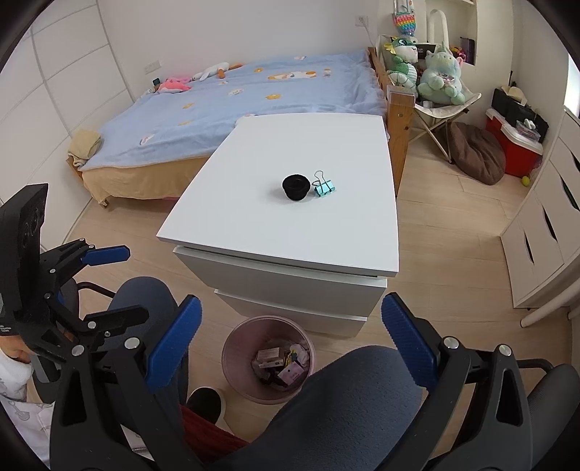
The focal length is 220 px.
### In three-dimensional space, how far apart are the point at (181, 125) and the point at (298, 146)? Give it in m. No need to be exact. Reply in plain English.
The point at (181, 125) and the point at (298, 146) are 0.63 m apart.

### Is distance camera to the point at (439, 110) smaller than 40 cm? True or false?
false

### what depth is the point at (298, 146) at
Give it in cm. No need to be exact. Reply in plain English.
The camera sees the point at (298, 146) at a depth of 38 cm.

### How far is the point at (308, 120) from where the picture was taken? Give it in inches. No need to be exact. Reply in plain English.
The depth of the point at (308, 120) is 17 in.

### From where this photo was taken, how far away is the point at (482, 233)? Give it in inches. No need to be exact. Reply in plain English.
The z-distance from the camera to the point at (482, 233) is 28 in.

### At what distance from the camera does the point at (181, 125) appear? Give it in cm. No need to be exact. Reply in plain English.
The range from the camera to the point at (181, 125) is 73 cm.

